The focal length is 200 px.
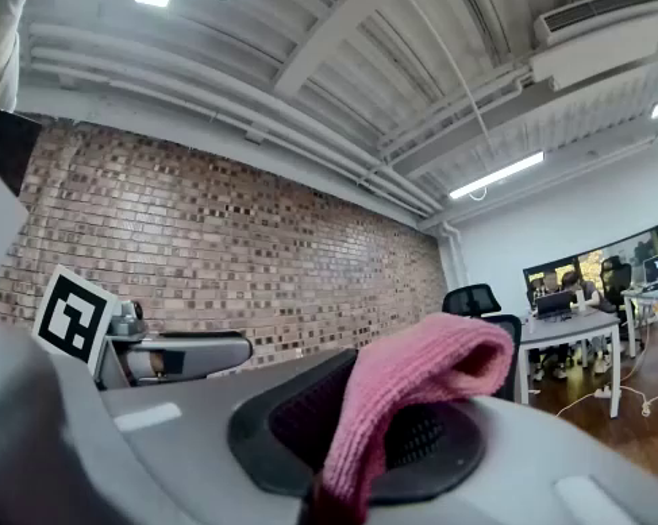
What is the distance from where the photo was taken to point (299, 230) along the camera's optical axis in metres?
1.696

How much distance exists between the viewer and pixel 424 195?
2.452m

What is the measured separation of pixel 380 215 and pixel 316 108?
1.475 m

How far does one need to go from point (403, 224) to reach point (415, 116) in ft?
5.256

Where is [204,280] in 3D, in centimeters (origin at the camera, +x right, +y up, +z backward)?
(-75.4, -11.0, -117.1)

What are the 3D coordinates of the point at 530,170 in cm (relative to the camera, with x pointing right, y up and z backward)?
(277.4, 128.9, -184.6)

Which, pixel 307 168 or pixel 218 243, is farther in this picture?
pixel 307 168

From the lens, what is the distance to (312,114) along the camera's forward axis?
1668mm

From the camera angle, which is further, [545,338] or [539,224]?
[539,224]

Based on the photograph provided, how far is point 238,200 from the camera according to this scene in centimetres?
141.8

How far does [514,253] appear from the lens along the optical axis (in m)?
2.417

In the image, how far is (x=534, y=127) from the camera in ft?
4.665

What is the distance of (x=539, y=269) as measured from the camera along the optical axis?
209.1cm

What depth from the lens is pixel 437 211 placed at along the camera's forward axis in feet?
9.675

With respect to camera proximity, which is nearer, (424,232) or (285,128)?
(285,128)

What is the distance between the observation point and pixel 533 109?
1002 millimetres

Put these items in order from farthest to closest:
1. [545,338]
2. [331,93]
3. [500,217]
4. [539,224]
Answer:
[500,217]
[539,224]
[331,93]
[545,338]

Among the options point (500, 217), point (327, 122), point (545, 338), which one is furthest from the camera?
point (500, 217)

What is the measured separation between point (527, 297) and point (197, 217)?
4026 millimetres

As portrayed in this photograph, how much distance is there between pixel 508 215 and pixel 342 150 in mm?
2877

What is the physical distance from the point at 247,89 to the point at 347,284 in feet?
5.616

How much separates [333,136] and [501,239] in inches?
120.75

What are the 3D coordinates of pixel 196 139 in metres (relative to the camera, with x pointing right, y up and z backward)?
(-1.014, 0.883, -1.268)
